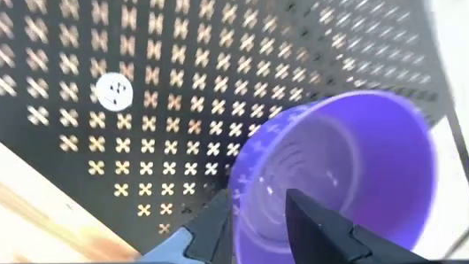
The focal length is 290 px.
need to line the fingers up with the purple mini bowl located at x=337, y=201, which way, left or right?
right
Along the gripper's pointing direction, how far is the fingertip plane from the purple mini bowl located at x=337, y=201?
around 0.077 metres
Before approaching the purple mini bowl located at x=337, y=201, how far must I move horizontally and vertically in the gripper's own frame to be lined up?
0.057 metres right, then 0.042 metres down
